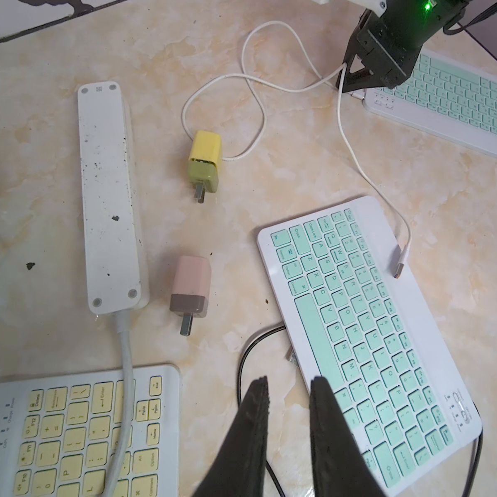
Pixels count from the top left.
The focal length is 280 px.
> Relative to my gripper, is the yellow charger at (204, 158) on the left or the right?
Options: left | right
left
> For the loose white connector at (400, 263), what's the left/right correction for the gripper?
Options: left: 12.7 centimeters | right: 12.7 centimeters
right: 12.7 centimeters
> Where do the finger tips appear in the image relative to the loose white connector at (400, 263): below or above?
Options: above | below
below
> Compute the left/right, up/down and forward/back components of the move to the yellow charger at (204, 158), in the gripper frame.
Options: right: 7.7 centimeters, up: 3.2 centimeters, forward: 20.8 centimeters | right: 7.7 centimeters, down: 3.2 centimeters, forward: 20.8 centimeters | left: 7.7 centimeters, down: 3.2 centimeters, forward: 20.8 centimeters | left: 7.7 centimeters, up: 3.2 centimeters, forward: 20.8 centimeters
left: 7.7 centimeters, up: 3.2 centimeters, forward: 20.8 centimeters
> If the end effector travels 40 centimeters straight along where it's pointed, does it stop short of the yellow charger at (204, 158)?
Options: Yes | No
No
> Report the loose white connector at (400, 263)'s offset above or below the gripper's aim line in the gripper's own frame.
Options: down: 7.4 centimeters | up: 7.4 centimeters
down: 7.4 centimeters
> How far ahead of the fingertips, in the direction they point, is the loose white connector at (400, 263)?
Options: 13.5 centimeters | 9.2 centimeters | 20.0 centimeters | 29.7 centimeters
20.0 centimeters
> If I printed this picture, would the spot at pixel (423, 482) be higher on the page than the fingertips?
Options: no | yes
no
